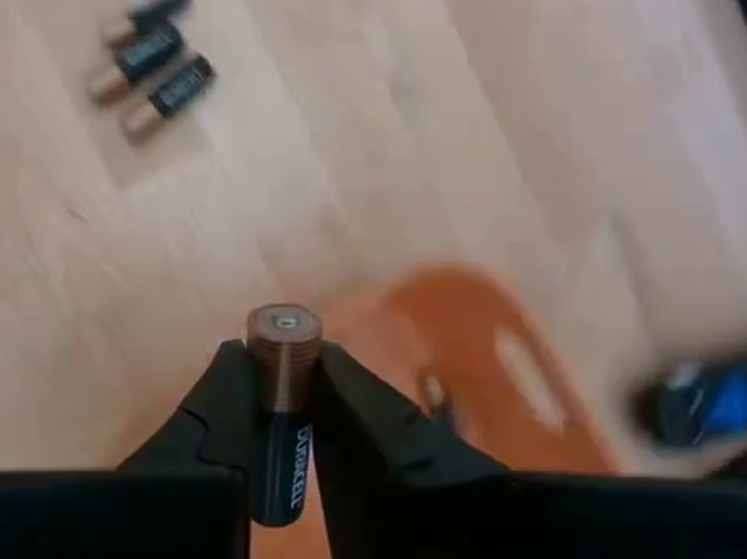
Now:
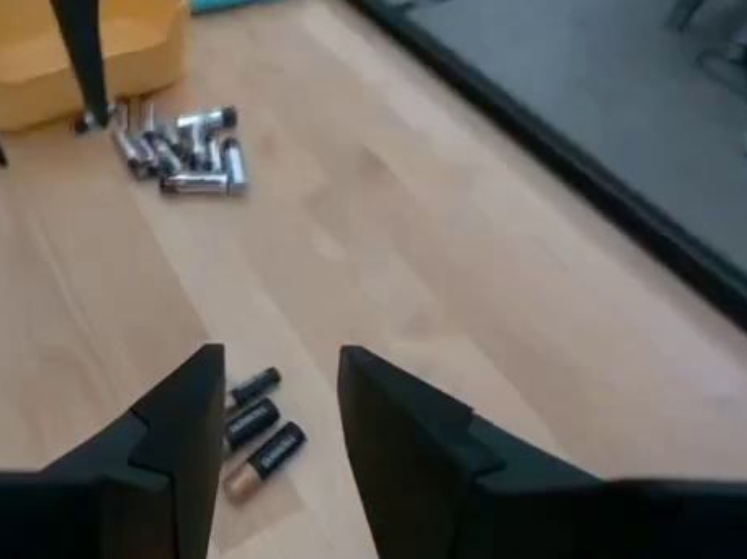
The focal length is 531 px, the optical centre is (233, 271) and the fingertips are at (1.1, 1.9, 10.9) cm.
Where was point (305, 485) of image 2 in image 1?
[211, 125]
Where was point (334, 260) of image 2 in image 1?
out of view
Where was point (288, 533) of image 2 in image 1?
[189, 174]
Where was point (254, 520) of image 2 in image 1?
[154, 158]
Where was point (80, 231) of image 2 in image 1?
out of view
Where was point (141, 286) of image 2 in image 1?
out of view
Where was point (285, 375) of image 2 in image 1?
[198, 1]
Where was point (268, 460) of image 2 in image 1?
[172, 98]
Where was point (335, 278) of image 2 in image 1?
out of view
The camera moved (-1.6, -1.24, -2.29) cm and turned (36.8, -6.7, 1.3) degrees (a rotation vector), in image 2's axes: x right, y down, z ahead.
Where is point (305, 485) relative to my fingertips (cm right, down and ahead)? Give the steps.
Match in image 1: (211, 125)
Lens distortion: small
Corrected for the turn = (211, 125) rotated by (-36.8, 6.7, -1.3) degrees = (276, 480)
Disparity in x = 276 - 305 = -29 px
Pixels from centre = 276 - 233 = 43 px
Depth = (focal length · move right - pixels from centre · move ahead) / disparity = (531 · (-1.6) - 43 · (-2.29)) / (-29) = (-849.6 - (-98.47)) / (-29) = -751.13 / (-29) = 25.9 cm
Right of the camera = (x - centre x) · depth / focal length = (305 - 233) · 25.9 / 531 = 3.5 cm
Down from the camera = (y - centre y) · depth / focal length = (485 - 271) · 25.9 / 531 = 10.4 cm
From the fingertips = (right, down, depth) - fingertips = (3.5, 10.4, 25.9) - (1.1, 1.9, 10.9) = (2.4, 8.5, 15.0) cm
Between the fingers? no
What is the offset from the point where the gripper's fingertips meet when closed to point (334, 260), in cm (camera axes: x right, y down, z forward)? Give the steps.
Match in image 1: out of view, so can't triangulate
Depth ≈ 33.8 cm
Right of the camera = (x - centre x) · depth / focal length = (334 - 233) · 33.8 / 531 = 6.4 cm
Down from the camera = (y - centre y) · depth / focal length = (260 - 271) · 33.8 / 531 = -0.7 cm
From the fingertips = (right, down, depth) - fingertips = (6.4, -0.7, 33.8) - (1.1, 1.9, 10.9) = (5.3, -2.6, 22.9) cm
Between the fingers? no
